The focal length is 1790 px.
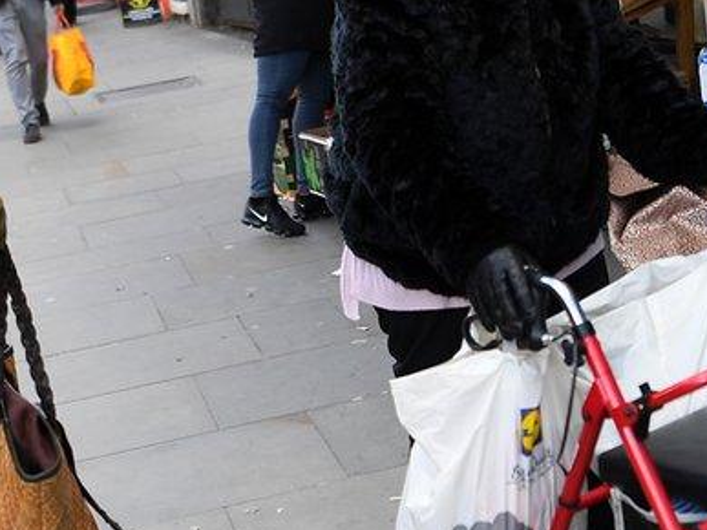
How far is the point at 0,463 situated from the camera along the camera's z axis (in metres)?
2.82

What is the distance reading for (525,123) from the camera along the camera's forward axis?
10.5 feet

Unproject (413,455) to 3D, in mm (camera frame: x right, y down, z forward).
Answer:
(106, 334, 3129)

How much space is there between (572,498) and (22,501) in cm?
90

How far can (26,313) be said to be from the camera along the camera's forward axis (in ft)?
9.88

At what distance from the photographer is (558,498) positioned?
10.1 ft

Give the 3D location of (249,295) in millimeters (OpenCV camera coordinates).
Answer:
(-417, 121, 7238)

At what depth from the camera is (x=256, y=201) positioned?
8.31 metres

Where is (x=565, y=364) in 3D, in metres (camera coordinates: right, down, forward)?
(0.36, 0.17, 3.04)

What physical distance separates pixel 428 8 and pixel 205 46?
1443 cm

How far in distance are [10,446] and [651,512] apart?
1007 millimetres

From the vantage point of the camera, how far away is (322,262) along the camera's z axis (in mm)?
7631

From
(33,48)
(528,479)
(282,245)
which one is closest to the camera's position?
(528,479)

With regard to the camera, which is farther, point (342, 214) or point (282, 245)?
point (282, 245)

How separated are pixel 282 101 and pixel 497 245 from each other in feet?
17.3

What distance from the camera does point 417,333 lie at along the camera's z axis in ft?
11.5

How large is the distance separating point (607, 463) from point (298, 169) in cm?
560

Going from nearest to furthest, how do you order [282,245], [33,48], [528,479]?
[528,479], [282,245], [33,48]

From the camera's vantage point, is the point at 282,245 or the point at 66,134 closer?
the point at 282,245

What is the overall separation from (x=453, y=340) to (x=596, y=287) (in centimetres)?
30

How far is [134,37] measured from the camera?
19572 millimetres

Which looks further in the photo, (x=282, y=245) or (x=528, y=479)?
(x=282, y=245)

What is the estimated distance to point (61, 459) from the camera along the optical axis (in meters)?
2.90
